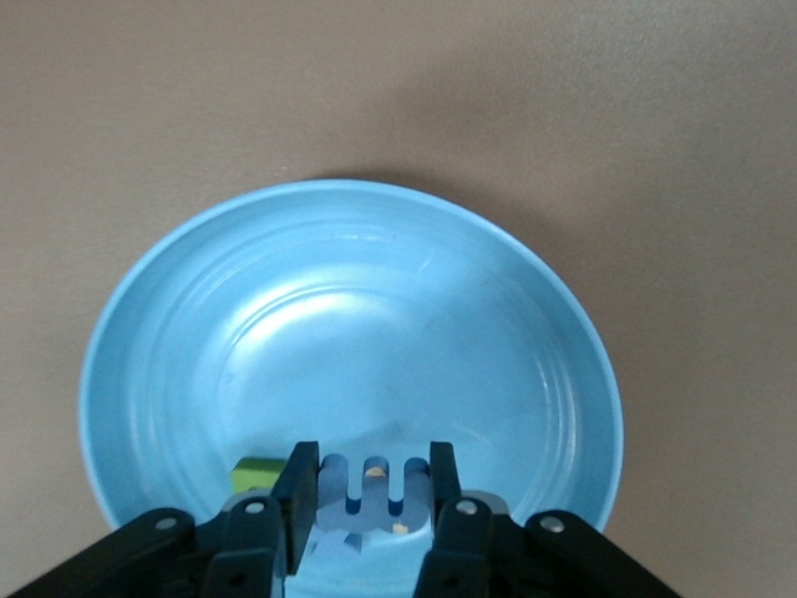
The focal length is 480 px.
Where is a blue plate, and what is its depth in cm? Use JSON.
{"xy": [355, 317], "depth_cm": 18.7}
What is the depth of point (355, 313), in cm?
18.6
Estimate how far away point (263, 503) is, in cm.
11.8
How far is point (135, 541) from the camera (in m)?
0.102
